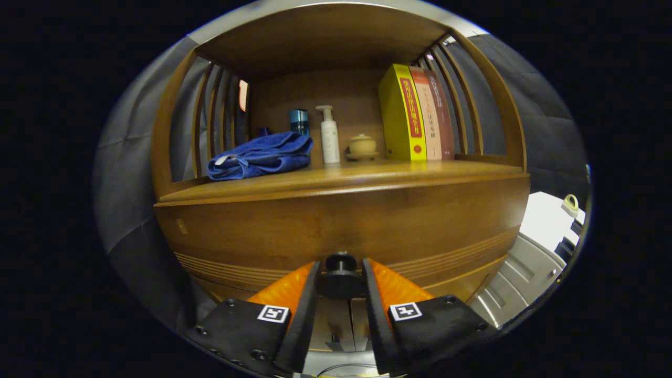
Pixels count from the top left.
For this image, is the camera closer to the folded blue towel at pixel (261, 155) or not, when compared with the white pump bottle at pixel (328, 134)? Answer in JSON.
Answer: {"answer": true}
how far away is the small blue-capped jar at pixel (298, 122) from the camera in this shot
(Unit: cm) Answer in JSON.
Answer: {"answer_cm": 42.4}
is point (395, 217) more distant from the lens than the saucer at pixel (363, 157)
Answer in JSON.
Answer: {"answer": false}
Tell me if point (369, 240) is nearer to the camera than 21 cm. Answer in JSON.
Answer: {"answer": true}
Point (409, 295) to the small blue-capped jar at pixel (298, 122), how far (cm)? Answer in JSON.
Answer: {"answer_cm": 48.3}
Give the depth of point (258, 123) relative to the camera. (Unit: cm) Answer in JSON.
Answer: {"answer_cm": 48.8}
